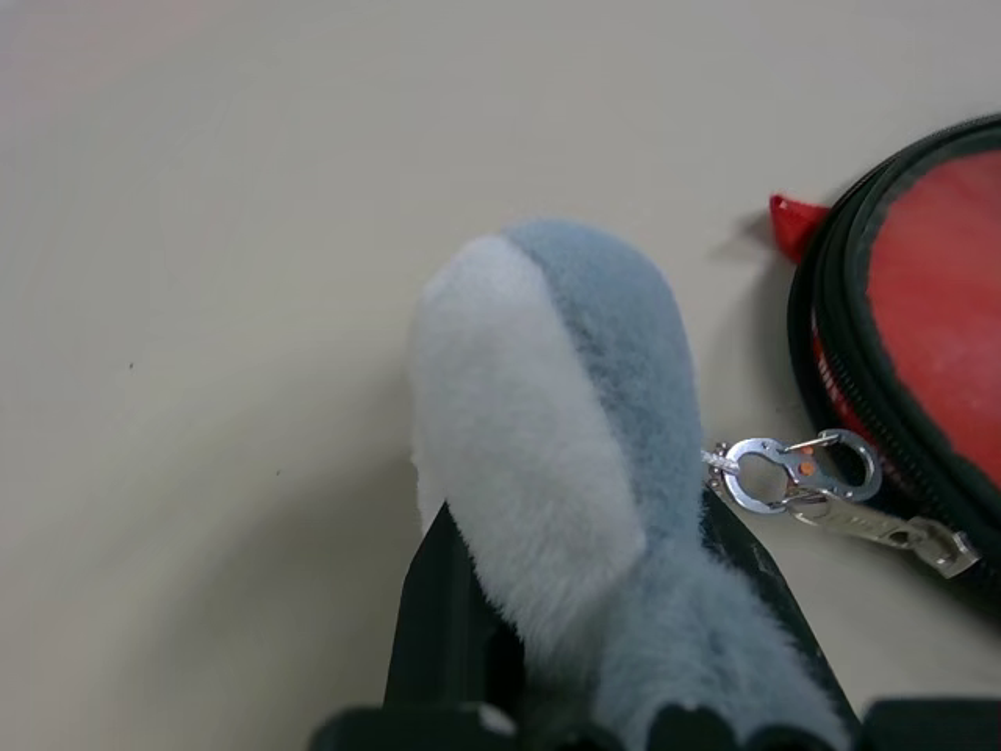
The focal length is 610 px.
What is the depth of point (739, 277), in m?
0.183
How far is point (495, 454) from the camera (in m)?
0.066
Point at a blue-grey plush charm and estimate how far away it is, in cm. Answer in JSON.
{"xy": [557, 434], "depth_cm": 6.3}
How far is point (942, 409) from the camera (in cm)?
13.9
